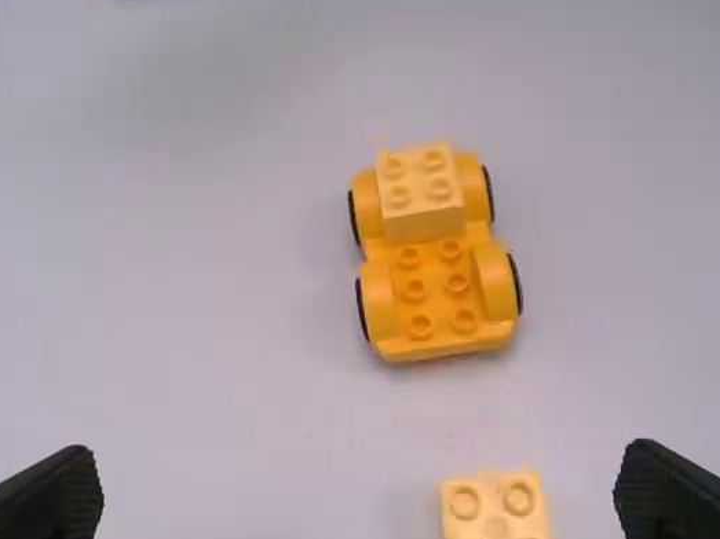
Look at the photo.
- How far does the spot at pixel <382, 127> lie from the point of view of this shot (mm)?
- Depth: 296 mm.
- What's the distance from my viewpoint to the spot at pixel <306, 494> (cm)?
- Approximately 19.4 cm.
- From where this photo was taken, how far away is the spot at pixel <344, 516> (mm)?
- It's 188 mm away.
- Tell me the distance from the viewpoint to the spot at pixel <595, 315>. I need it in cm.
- The camera is 21.2 cm from the spot at pixel <595, 315>.
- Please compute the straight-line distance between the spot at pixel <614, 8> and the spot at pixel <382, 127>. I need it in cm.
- They're about 15.7 cm apart.
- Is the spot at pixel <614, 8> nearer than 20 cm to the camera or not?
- no
